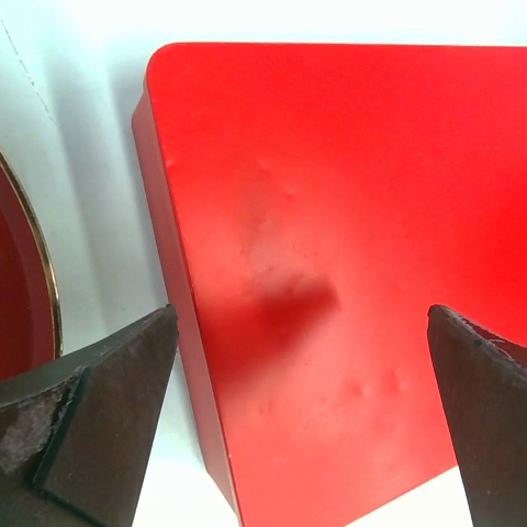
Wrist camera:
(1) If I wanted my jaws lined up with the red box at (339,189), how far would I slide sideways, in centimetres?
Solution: Right by 1.6 centimetres.
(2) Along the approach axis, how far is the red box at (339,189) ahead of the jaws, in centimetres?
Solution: About 5.6 centimetres.
